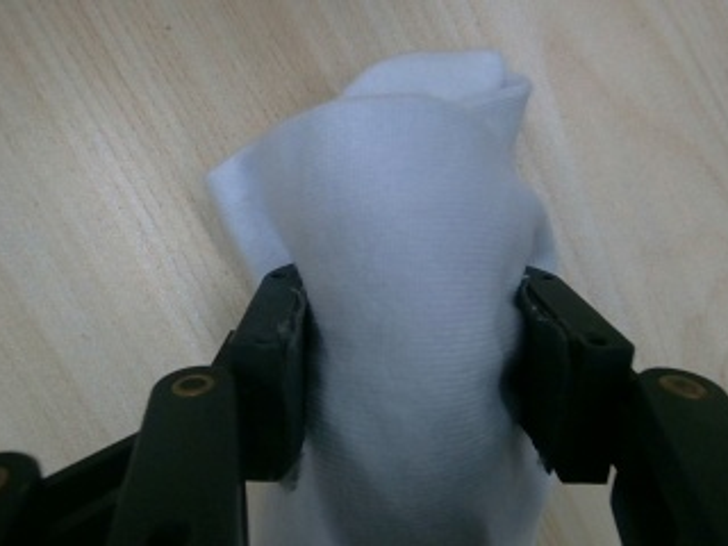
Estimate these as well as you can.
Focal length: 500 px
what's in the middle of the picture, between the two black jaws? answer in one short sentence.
it's a bundled piece of pale, whitish fabric.
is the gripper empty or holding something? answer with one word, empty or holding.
holding
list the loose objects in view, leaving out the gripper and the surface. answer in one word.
cloth
From the viewpoint of this shot, is the spot at pixel (699, 162) under 28 cm away? True or false?
True
